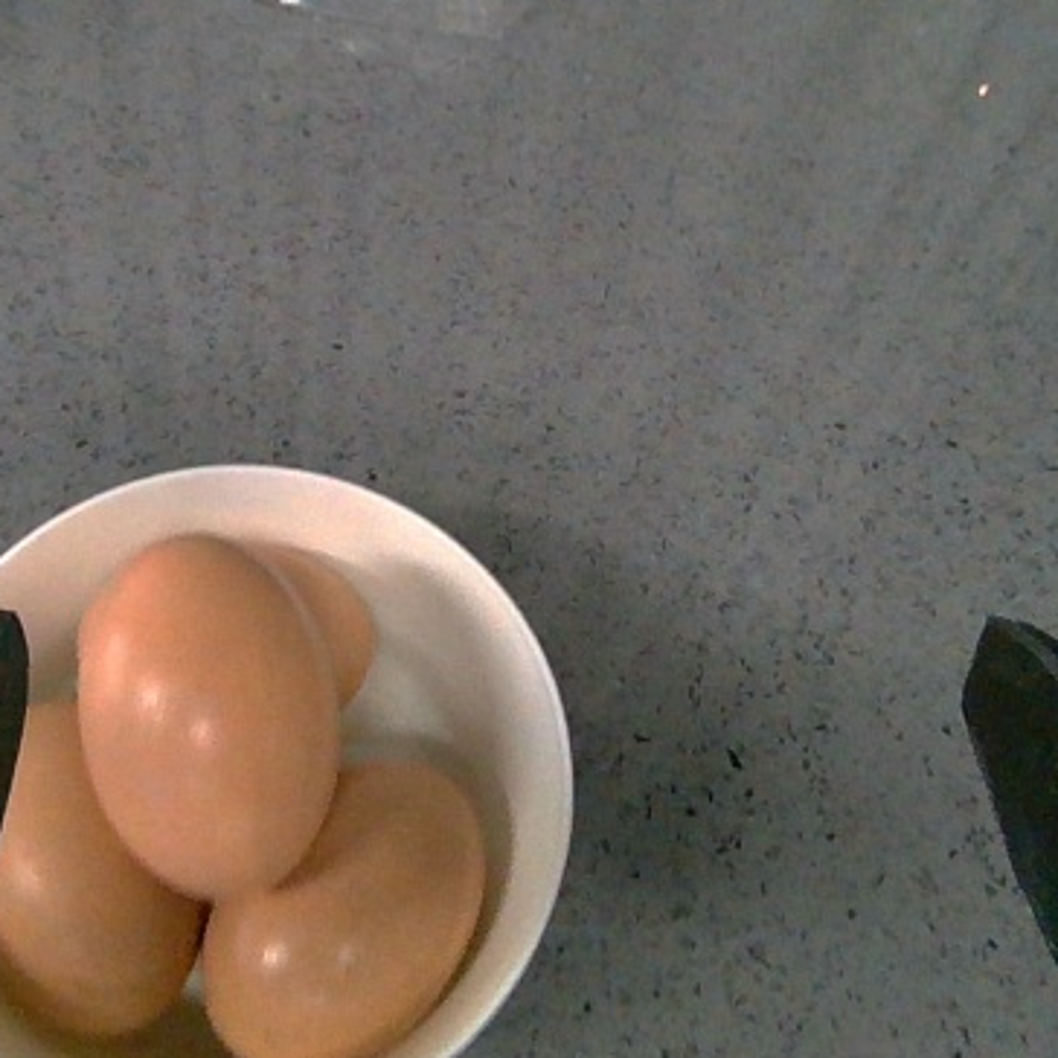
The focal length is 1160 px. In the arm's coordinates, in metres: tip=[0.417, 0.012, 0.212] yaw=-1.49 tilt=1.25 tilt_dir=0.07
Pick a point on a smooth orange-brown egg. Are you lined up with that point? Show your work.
Smooth orange-brown egg: at (321, 966)
Spot straight below the gripper: (398, 994)
Offset right in the image: about -0.013 m
Offset up in the image: about 0.004 m
Image right, in the arm's axes = (cos(yaw), sin(yaw)) = (cos(-1.49), sin(-1.49)) = (0.081, -0.997)
Image up, in the arm's axes = (-sin(yaw), cos(yaw)) = (0.997, 0.081)
Move = offset right * image right + offset up * image up = -0.013 * (0.081, -0.997) + 0.004 * (0.997, 0.081) = (0.003, 0.013) m
Goal = tip + move = (0.417, 0.012) + (0.003, 0.013) = (0.420, 0.025) m
Distance to move = sqrt(0.003^2 + 0.013^2) = 0.013 m
Lined up (within 0.02 m)? 0.013 < 0.02, so yes
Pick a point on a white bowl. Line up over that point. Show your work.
White bowl: at (457, 696)
Spot straight below the gripper: (398, 994)
Offset right in the image: about 0.013 m
Offset up in the image: about 0.060 m
Image right, in the arm's axes = (cos(yaw), sin(yaw)) = (cos(-1.49), sin(-1.49)) = (0.081, -0.997)
Image up, in the arm's axes = (-sin(yaw), cos(yaw)) = (0.997, 0.081)
Move = offset right * image right + offset up * image up = 0.013 * (0.081, -0.997) + 0.060 * (0.997, 0.081) = (0.061, -0.008) m
Goal = tip + move = (0.417, 0.012) + (0.061, -0.008) = (0.478, 0.004) m
Distance to move = sqrt(0.061^2 + (-0.008)^2) = 0.062 m
Lined up already (within 0.02 m)? 0.062 >= 0.02, so no
